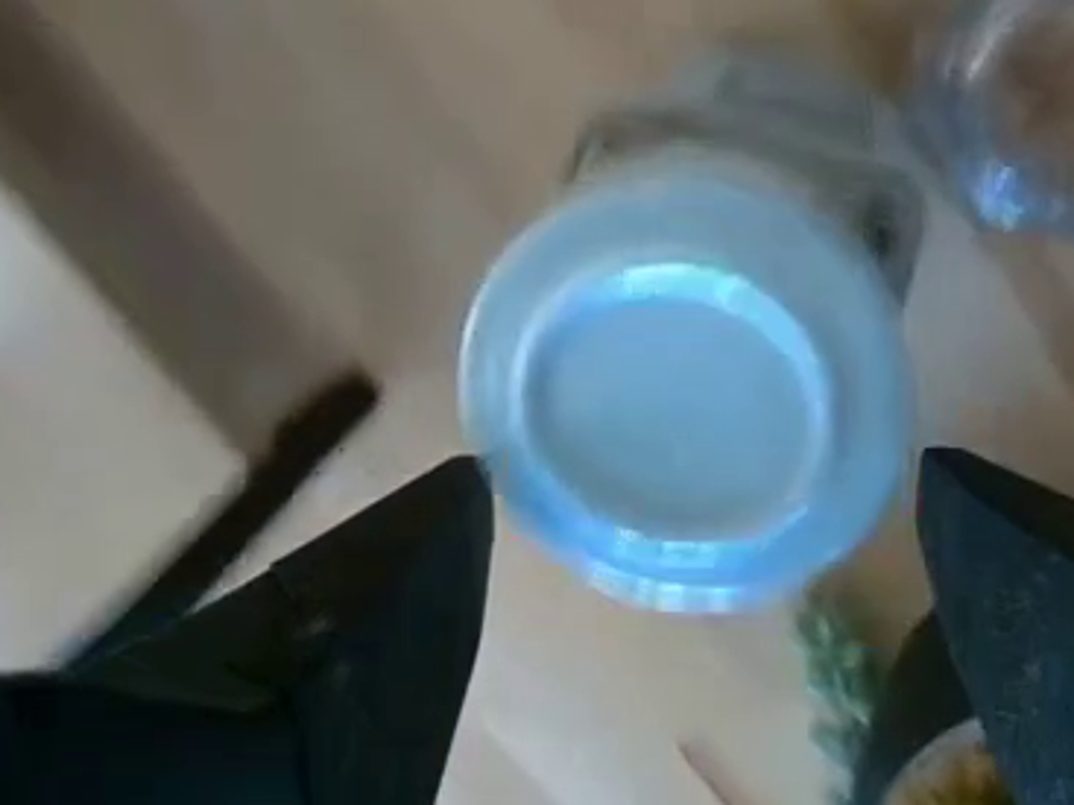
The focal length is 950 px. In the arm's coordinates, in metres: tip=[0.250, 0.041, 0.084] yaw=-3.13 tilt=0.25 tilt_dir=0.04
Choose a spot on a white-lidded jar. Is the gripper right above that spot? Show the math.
White-lidded jar: at (689, 414)
Spot straight below the gripper: (714, 492)
Offset right in the picture ≈ -0.002 m
Offset up in the picture ≈ 0.014 m
Picture right, in the arm's axes = (cos(yaw), sin(yaw)) = (cos(-3.13), sin(-3.13)) = (-1.000, -0.012)
Picture up, in the arm's axes = (-sin(yaw), cos(yaw)) = (0.012, -1.000)
Move = offset right · picture right + offset up · picture up = -0.002 · (-1.000, -0.012) + 0.014 · (0.012, -1.000) = (0.002, -0.014) m
New position = tip + move = (0.250, 0.041) + (0.002, -0.014) = (0.252, 0.027) m
Length of the move = √(0.002² + (-0.014)²) = 0.014 m
Lined up (within 0.02 m)? 0.014 < 0.02, so yes
